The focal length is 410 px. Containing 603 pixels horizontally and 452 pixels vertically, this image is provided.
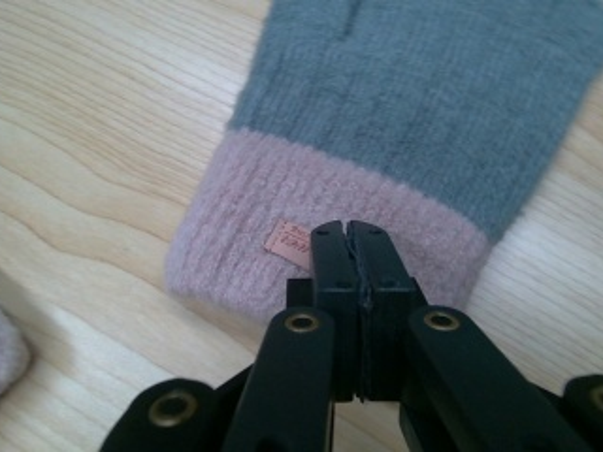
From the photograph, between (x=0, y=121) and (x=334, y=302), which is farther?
(x=0, y=121)

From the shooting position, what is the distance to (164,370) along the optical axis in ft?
0.395

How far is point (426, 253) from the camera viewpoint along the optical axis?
0.104m

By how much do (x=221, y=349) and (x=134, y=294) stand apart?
0.032 meters

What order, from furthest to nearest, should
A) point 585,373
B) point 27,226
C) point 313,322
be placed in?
point 27,226 → point 585,373 → point 313,322

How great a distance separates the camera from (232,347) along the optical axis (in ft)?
0.398

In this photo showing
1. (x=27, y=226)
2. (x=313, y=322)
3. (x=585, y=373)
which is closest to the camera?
(x=313, y=322)

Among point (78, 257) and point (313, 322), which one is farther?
point (78, 257)

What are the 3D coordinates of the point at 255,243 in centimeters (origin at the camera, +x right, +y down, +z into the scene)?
(-1.2, 0.5, 10.9)

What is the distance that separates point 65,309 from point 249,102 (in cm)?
8.8

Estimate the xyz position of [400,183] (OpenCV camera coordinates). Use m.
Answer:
(0.028, -0.012, 0.114)

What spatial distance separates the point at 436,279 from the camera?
0.330 feet

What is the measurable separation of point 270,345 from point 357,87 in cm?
9.0

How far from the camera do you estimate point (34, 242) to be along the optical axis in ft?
0.441

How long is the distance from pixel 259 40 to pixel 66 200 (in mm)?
88

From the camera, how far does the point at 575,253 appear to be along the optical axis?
0.122 metres

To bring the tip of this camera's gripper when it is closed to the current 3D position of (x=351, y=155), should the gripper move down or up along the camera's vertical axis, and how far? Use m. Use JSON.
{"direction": "up", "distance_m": 0.029}

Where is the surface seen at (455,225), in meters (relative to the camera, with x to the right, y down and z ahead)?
(0.041, 0.000, 0.107)

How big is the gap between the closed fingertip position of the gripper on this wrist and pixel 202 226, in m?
0.040

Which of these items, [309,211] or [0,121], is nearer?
[309,211]

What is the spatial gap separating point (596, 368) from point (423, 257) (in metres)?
0.062

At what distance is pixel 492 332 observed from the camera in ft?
0.385

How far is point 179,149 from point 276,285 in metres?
0.065

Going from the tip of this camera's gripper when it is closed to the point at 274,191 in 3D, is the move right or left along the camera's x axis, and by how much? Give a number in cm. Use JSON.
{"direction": "left", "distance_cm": 1.9}

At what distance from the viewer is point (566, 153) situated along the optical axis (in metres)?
0.131

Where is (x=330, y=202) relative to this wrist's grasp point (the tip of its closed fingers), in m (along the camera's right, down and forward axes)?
(-0.003, -0.015, 0.002)

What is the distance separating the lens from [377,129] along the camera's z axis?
12.1cm
